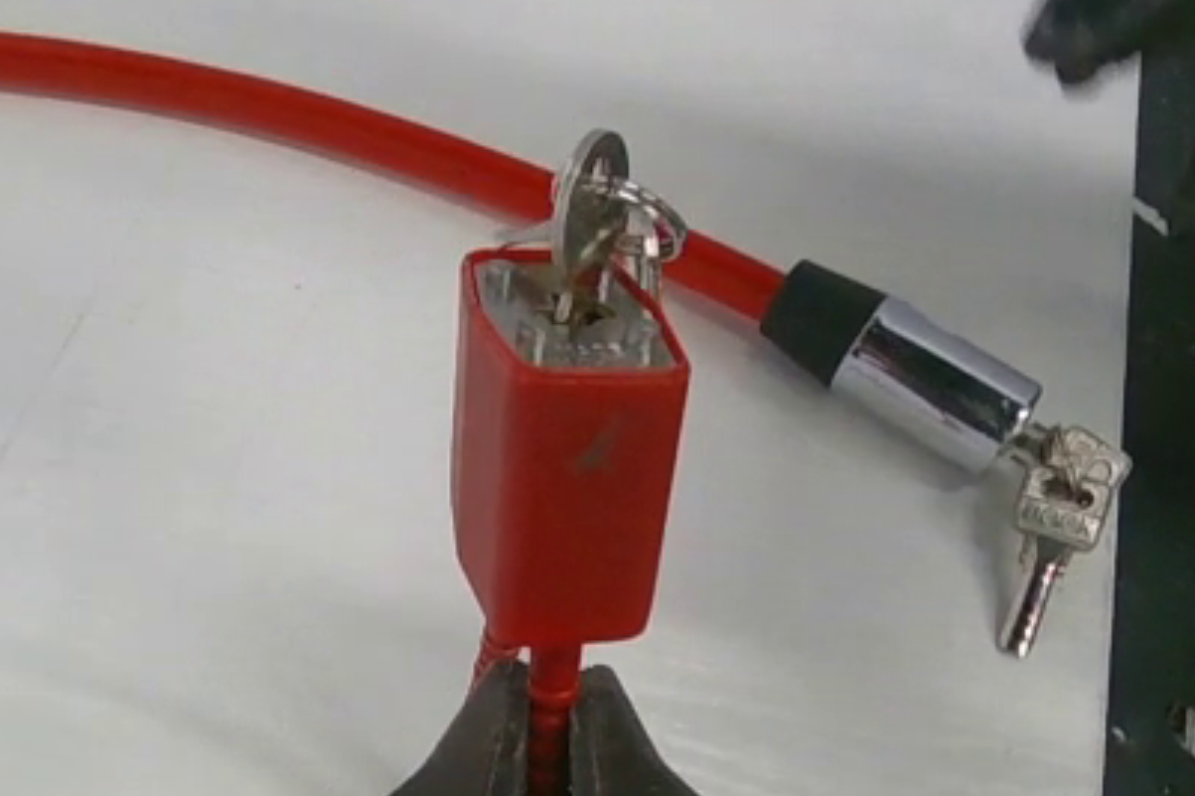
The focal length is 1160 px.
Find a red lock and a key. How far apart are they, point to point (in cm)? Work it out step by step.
Red lock: pixel (573, 380), depth ~ 10.1 cm
Key: pixel (1077, 469), depth ~ 24.4 cm
Offset across the image ~ 10.6 cm
Depth offset = 24.4 - 10.1 = 14.3 cm
Straight-line distance = sqrt(offset across the image**2 + depth offset**2) = sqrt(10.6**2 + 14.3**2) = 17.8 cm
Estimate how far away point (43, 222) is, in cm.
27.2
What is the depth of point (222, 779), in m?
0.22
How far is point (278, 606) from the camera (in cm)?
23.4
